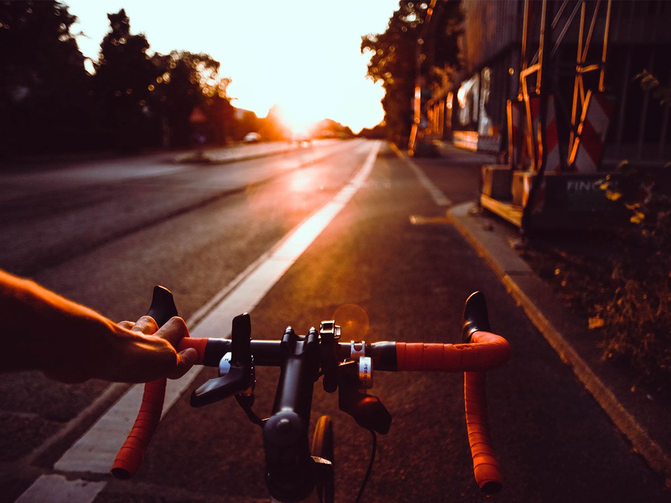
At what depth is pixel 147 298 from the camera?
5.01 m

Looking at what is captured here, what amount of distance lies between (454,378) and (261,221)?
6.47m

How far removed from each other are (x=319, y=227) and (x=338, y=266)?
2660 millimetres

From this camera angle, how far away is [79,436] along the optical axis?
2760 mm

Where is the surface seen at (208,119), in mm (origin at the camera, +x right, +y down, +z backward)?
(-12981, -13497, -51062)

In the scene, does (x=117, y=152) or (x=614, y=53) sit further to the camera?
(x=117, y=152)

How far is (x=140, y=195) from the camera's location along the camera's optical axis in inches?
488

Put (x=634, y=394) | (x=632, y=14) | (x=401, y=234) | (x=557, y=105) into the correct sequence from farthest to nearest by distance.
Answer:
(x=632, y=14)
(x=401, y=234)
(x=557, y=105)
(x=634, y=394)

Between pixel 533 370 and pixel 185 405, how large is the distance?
2307 millimetres

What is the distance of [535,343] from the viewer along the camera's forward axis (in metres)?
3.83

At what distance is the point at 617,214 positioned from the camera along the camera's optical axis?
6.09 meters

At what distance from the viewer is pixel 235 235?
798 cm

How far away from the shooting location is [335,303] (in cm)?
479

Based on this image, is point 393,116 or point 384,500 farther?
point 393,116

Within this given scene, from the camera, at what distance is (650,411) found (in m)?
2.68

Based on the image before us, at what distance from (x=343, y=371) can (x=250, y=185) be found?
14.5 metres

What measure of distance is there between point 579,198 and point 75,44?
34.0m

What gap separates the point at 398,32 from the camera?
3950 cm

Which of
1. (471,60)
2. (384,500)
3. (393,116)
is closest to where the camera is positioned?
(384,500)

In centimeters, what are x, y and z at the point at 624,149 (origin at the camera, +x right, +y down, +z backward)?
(1296, -458, -2236)

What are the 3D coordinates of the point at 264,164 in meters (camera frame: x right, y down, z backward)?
(-3.51, -4.28, -24.53)

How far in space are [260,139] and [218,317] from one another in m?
70.2
